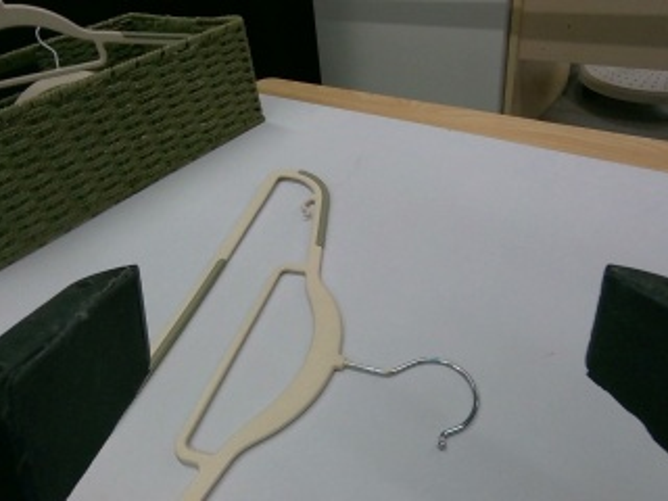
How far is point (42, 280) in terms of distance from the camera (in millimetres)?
373

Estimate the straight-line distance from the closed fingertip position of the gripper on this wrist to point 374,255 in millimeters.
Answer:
228

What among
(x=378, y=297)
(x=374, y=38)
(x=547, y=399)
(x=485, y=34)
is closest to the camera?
(x=547, y=399)

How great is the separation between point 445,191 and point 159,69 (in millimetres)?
302

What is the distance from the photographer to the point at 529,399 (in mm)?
235

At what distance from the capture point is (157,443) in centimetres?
24.3

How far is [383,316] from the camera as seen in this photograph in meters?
0.29

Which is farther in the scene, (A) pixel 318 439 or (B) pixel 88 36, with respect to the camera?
(B) pixel 88 36

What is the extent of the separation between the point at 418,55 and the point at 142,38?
45.77 inches

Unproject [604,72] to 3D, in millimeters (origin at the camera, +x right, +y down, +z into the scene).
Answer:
(1006, -665, 1697)

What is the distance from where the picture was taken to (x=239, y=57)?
506 millimetres

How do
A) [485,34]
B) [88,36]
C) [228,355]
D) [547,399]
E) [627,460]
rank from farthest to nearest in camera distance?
[485,34], [88,36], [228,355], [547,399], [627,460]

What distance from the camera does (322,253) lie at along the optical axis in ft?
1.15

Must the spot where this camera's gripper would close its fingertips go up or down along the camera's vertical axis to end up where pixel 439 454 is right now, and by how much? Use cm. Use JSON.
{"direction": "down", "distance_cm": 9.2}

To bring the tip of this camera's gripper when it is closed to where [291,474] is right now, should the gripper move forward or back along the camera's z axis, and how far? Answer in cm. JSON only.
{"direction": "forward", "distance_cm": 10.8}

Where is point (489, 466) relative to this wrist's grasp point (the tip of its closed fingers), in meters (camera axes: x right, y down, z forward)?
(0.066, 0.094, 0.099)

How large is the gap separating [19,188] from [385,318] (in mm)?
331

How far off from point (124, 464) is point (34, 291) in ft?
0.66

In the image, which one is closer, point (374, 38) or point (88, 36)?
point (88, 36)

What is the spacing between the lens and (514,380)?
24.4 cm

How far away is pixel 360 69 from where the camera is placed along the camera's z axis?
1726mm

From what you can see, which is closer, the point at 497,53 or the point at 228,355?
the point at 228,355

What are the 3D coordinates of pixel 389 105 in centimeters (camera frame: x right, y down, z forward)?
(7.3, -19.1, 59.8)

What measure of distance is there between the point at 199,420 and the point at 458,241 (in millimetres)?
214

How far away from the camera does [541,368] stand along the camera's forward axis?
9.76 inches

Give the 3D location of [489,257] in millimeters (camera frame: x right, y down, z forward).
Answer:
(109, 5, 321)

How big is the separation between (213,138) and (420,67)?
1.26 meters
